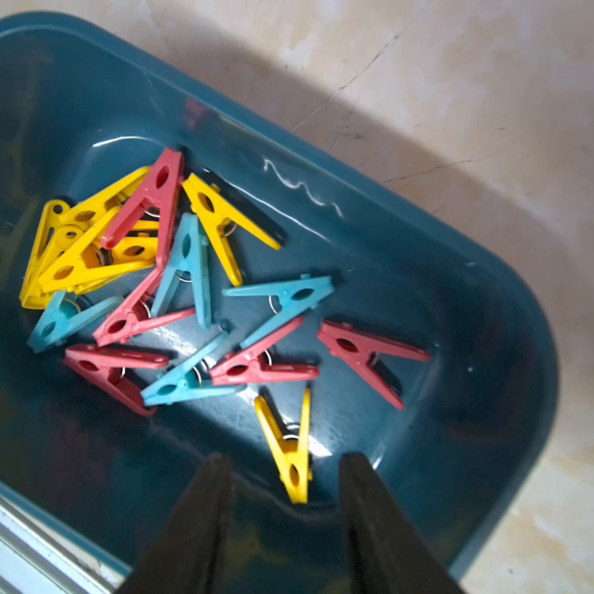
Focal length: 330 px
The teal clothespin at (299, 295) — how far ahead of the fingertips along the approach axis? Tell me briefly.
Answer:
Estimated 9.2 cm.
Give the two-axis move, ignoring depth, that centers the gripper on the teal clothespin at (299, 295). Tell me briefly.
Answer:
0.9 cm right and 1.0 cm up in the gripper's frame.
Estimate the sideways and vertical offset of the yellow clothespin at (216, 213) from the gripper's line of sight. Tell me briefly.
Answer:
Just 3.3 cm left and 4.7 cm up.
